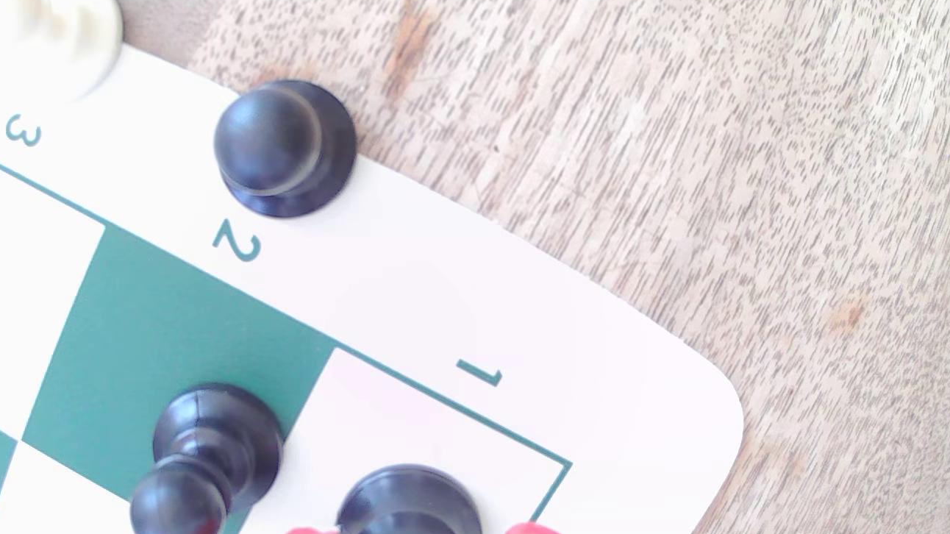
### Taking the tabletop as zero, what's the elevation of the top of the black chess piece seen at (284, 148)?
28 mm.

